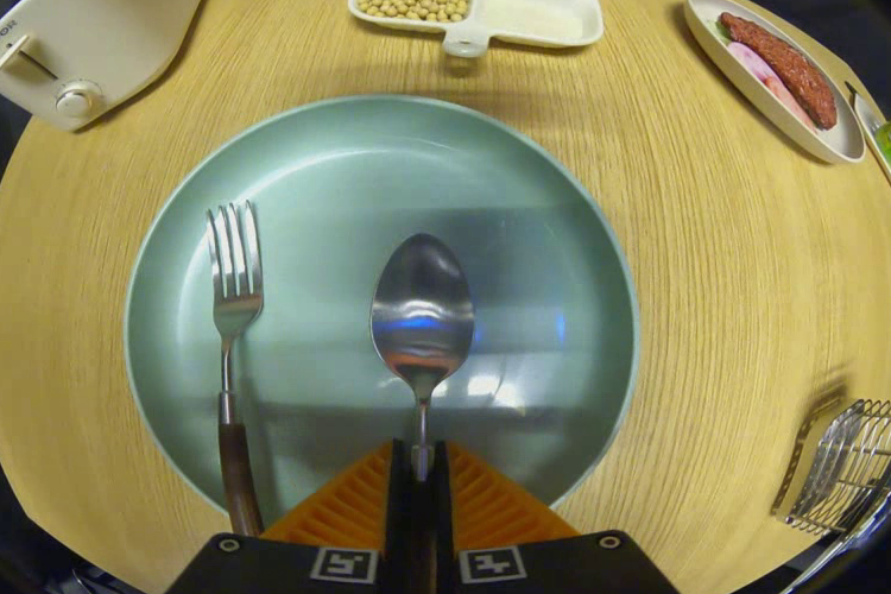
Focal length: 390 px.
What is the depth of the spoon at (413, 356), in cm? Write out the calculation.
Actual size ≈ 3.2 cm
Endpoints: (381, 356), (467, 356)
Apparent size = 467 - 381 = 86 px
Distance from the camera = focal length × actual size / apparent size = 390 × 3.2 / 86 = 14.5 cm
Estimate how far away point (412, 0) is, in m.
0.173
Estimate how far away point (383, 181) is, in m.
0.160
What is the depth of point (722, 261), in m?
0.160
